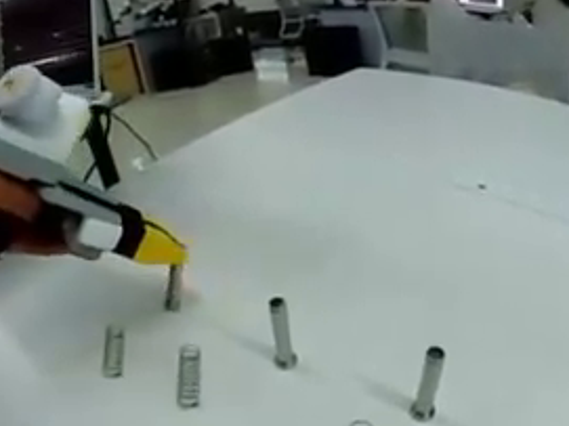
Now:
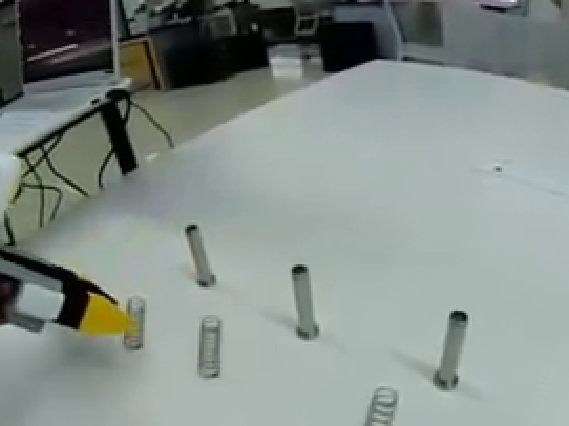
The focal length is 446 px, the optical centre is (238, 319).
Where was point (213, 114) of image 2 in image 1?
[196, 118]
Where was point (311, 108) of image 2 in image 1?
[294, 119]
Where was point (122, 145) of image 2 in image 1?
[104, 159]
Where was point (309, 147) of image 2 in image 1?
[291, 162]
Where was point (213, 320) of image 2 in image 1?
[191, 348]
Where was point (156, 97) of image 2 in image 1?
[140, 103]
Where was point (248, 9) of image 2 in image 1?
[234, 12]
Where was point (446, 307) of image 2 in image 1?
[423, 341]
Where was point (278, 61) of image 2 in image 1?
[262, 65]
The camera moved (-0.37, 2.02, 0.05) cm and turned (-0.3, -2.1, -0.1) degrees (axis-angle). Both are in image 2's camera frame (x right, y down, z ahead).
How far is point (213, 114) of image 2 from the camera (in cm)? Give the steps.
Same point in image 1: (196, 118)
Lens distortion: too large to triangulate
Estimated depth ≈ 348.5 cm
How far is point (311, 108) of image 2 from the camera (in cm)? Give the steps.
Same point in image 1: (294, 119)
Lens distortion: too large to triangulate
Estimated depth ≈ 75.2 cm
